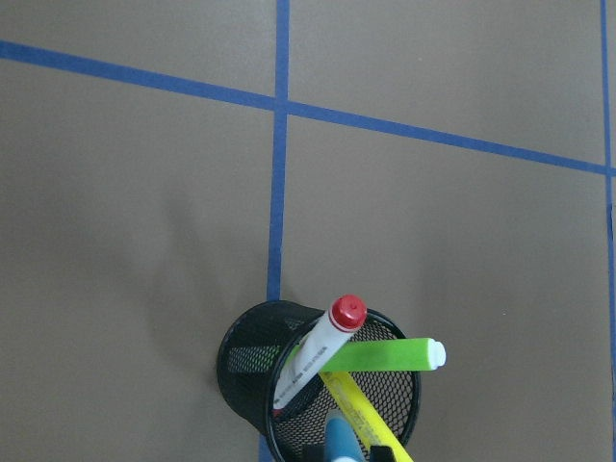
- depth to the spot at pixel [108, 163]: 26 cm
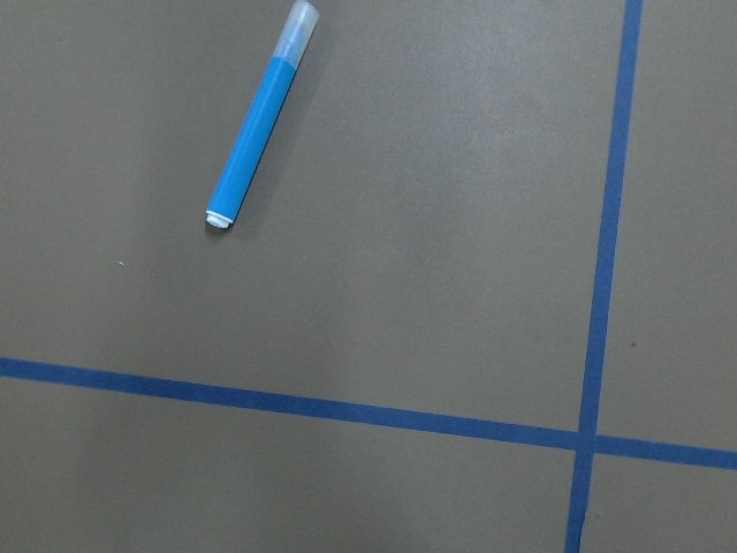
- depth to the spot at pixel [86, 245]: 29 cm
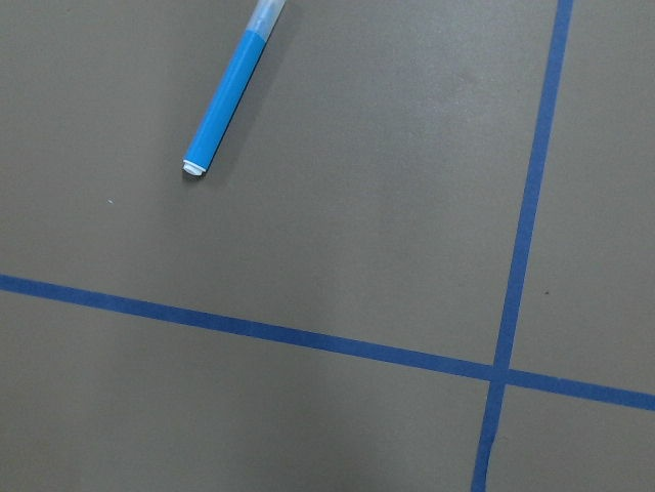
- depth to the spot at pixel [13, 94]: 31 cm
